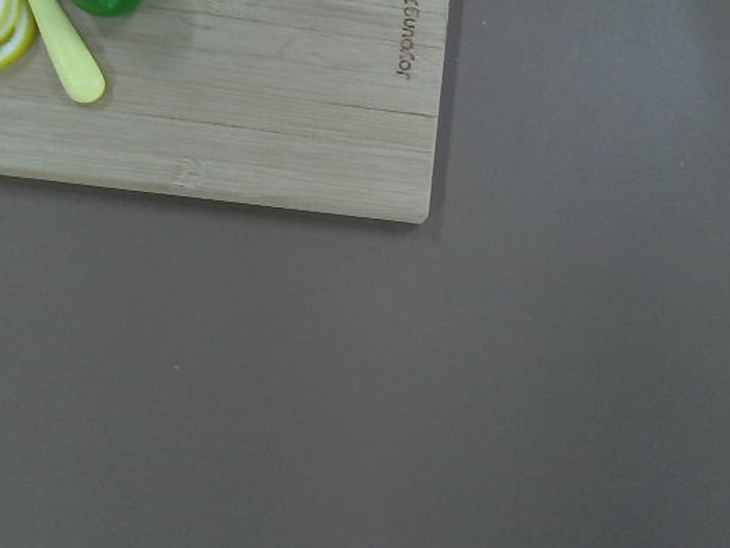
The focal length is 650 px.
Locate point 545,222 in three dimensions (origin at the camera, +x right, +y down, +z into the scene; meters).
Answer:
(0.116, -0.033, 0.420)

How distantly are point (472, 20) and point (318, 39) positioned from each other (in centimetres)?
10.6

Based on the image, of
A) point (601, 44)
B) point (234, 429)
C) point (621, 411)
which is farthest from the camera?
point (601, 44)

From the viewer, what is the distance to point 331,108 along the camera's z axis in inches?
15.76

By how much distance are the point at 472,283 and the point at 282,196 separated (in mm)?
130

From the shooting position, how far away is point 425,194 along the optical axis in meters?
0.399

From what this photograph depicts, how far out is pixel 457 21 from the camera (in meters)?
0.432

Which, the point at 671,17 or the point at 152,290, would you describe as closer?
the point at 152,290

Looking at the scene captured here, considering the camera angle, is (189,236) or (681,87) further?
(681,87)

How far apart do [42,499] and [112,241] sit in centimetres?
15.2

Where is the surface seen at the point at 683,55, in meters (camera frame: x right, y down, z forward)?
(0.216, -0.149, 0.447)

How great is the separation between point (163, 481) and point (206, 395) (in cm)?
5.4

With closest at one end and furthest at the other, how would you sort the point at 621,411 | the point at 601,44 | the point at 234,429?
the point at 234,429 < the point at 621,411 < the point at 601,44

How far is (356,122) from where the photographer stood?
0.401m

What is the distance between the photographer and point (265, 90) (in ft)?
1.302

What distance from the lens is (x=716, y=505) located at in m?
0.408

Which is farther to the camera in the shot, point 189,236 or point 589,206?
point 589,206

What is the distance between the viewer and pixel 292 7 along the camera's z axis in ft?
1.331

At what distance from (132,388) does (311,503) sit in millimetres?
124

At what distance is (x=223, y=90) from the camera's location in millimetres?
394

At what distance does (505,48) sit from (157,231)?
0.828 feet

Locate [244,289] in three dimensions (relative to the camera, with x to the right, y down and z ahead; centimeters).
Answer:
(-7.3, 0.9, 39.3)

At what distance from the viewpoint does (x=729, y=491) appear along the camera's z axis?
41.0 cm
